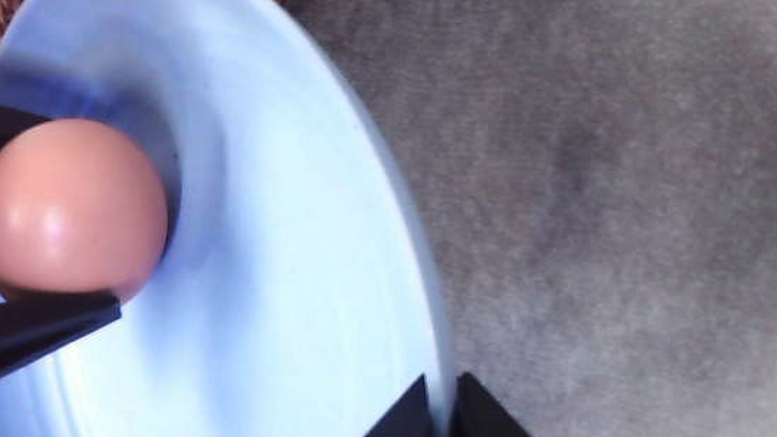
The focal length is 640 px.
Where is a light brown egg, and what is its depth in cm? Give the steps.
Position in the image: (71, 217)
Edges: (69, 291), (75, 118)
Size in pixels = √((75 − 69)² + (291 − 118)²) = 173 px
Real size ≈ 4.5 cm
Distance from the camera = focal length × real size / size in pixels = 640 × 4.5 / 173 = 16.6 cm
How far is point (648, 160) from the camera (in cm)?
20.1
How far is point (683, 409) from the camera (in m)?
0.192
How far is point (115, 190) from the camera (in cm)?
16.1
